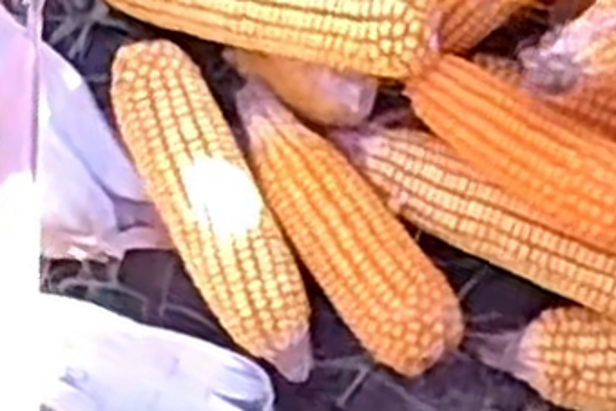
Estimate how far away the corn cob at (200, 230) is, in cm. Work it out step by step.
Edge pixels: (132, 42), (301, 383)
Actual span ≈ 18.4 cm
Span in the image = √((301 - 132)² + (383 - 42)²) = 381 px
Focal length ≈ 1280 px
Depth = focal length · actual span / span in the image = 1280 · 18.4 / 381 = 61.8 cm
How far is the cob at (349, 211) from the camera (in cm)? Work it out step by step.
Edge pixels: (238, 96), (447, 358)
Actual span ≈ 16.1 cm
Span in the image = √((447 - 238)² + (358 - 96)²) = 335 px
Depth = focal length · actual span / span in the image = 1280 · 16.1 / 335 = 61.5 cm
